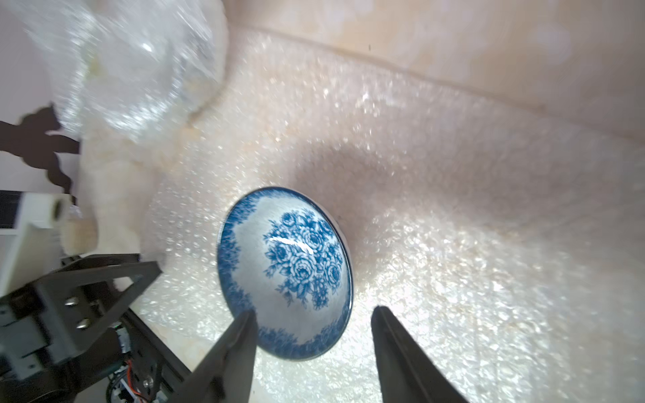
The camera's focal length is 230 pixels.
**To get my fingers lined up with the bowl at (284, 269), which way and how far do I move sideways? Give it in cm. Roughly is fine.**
3 cm to the left, more or less.

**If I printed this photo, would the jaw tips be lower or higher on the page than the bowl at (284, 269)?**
The jaw tips are lower in the photo.

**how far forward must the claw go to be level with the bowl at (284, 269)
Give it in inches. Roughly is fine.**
I'd say 4 in.

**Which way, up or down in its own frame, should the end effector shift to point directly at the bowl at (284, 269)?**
Go down.

